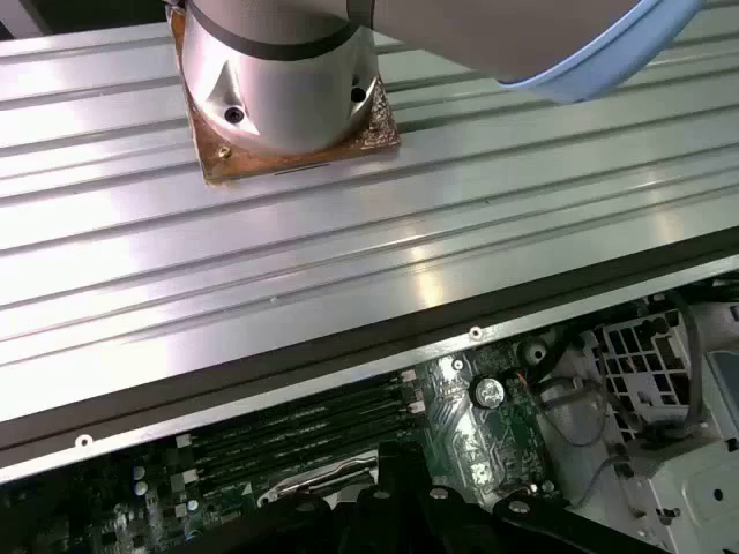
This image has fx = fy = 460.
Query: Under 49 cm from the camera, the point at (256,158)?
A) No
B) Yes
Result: B
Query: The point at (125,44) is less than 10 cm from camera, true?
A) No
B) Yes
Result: A
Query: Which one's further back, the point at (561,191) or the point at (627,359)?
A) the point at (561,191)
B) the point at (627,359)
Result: B
